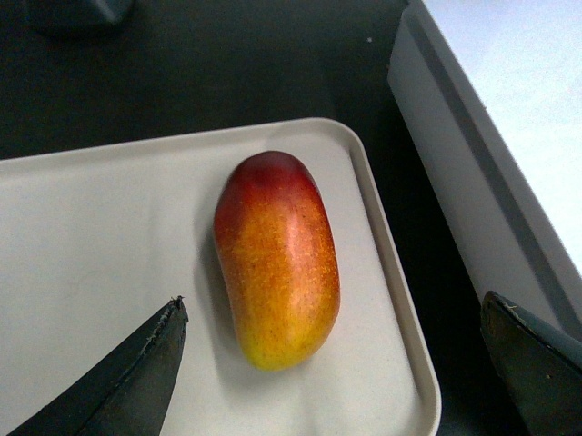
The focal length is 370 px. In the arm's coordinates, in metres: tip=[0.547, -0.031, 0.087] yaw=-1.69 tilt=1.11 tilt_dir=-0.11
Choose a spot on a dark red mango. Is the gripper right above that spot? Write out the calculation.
Dark red mango: at (277, 259)
Where the gripper would land: (325, 380)
Error right in the picture: about -0.020 m
Error up in the picture: about 0.043 m
Picture right, in the arm's axes = (cos(yaw), sin(yaw)) = (cos(-1.69), sin(-1.69)) = (-0.119, -0.993)
Picture up, in the arm's axes = (-sin(yaw), cos(yaw)) = (0.993, -0.119)
Move = error right * picture right + error up * picture up = -0.020 * (-0.119, -0.993) + 0.043 * (0.993, -0.119) = (0.045, 0.015) m
New position = tip + move = (0.547, -0.031) + (0.045, 0.015) = (0.592, -0.016) m
Distance to move = sqrt(0.045^2 + 0.015^2) = 0.047 m
Lined up (within 0.02 m)? 0.047 >= 0.02, so no
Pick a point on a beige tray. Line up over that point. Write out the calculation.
Beige tray: at (110, 236)
Where the gripper would land: (325, 380)
Error right in the picture: about -0.133 m
Error up in the picture: about 0.089 m
Picture right, in the arm's axes = (cos(yaw), sin(yaw)) = (cos(-1.69), sin(-1.69)) = (-0.119, -0.993)
Picture up, in the arm's axes = (-sin(yaw), cos(yaw)) = (0.993, -0.119)
Move = error right * picture right + error up * picture up = -0.133 * (-0.119, -0.993) + 0.089 * (0.993, -0.119) = (0.104, 0.121) m
New position = tip + move = (0.547, -0.031) + (0.104, 0.121) = (0.651, 0.090) m
Distance to move = sqrt(0.104^2 + 0.121^2) = 0.160 m
Lined up before moving (within 0.02 m)? 0.160 >= 0.02, so no
